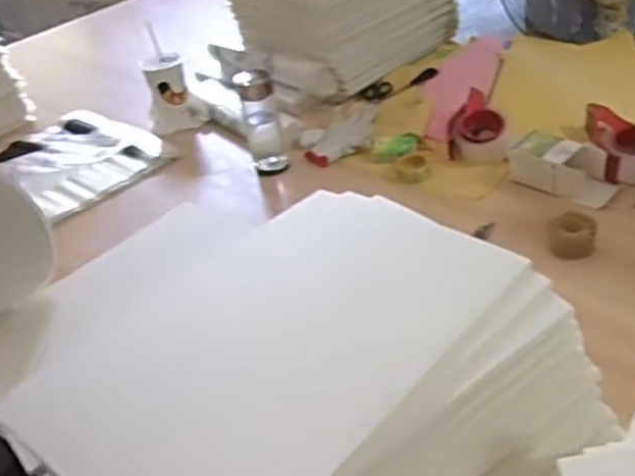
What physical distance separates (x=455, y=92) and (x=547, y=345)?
806mm

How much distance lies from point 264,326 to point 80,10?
213.6 cm

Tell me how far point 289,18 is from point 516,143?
1.695ft

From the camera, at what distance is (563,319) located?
0.682 meters

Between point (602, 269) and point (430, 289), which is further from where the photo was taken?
point (602, 269)

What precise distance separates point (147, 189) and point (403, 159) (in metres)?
0.468

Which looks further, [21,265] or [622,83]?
[622,83]

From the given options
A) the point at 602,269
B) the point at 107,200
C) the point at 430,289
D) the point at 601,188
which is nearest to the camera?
the point at 430,289

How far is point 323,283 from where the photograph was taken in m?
0.825

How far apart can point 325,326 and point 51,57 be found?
1.422 m

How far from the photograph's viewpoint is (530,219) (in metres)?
1.115

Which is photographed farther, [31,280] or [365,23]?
[365,23]

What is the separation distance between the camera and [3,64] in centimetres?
154.7

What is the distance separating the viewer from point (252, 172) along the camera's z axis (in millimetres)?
1341

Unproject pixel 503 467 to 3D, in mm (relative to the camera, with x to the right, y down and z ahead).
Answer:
(169, 207, 665)

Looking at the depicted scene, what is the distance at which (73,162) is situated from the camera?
1.432 m

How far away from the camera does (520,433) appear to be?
2.181 ft

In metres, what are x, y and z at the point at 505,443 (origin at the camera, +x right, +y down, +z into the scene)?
(0.170, 0.186, 0.662)

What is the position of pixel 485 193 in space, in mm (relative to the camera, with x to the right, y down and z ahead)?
(279, -74, 1189)

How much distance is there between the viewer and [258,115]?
1.339 m

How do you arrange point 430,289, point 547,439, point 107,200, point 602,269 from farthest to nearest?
point 107,200 → point 602,269 → point 430,289 → point 547,439

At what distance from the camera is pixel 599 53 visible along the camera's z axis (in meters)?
1.423
